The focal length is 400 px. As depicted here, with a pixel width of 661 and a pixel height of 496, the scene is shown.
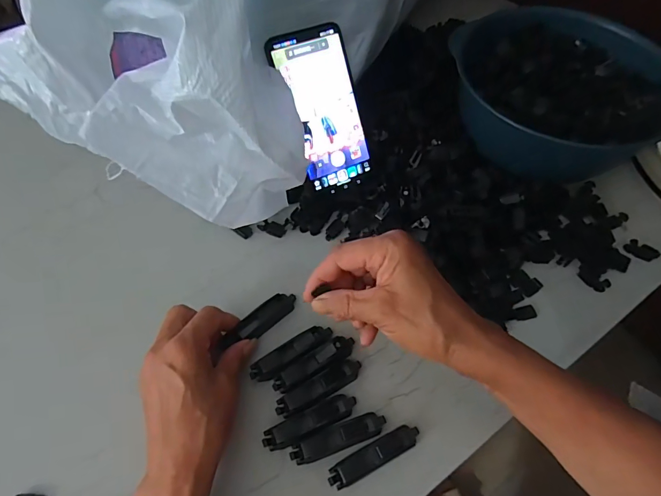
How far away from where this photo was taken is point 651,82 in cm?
41.2

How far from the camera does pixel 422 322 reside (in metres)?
0.246

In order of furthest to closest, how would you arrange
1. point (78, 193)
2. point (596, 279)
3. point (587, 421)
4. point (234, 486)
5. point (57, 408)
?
point (78, 193), point (596, 279), point (57, 408), point (234, 486), point (587, 421)

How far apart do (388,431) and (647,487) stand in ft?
0.531

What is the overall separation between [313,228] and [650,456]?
0.306 meters

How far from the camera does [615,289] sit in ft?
1.239

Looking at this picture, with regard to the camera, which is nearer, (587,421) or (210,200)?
(587,421)

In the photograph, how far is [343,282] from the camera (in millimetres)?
303

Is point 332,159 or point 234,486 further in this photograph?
point 332,159

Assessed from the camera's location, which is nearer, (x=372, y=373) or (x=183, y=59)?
(x=183, y=59)

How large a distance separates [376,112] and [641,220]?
299mm

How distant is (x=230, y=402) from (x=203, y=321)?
0.063 m

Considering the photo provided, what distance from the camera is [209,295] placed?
14.43 inches

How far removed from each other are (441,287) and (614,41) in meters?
0.382

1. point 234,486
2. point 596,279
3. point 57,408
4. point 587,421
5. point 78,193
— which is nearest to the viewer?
point 587,421

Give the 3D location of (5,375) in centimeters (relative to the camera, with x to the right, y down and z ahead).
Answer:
(-27.6, 10.9, 34.2)

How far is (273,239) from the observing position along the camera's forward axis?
1.351 ft

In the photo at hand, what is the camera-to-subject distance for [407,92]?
46.7 centimetres

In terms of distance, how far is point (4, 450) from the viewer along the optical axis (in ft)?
1.040

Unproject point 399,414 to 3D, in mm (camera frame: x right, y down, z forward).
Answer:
(55, 134, 324)

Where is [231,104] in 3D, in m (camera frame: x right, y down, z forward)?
(-0.068, -0.099, 0.276)

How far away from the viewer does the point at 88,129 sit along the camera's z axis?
11.25 inches

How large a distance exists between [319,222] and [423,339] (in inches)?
7.88
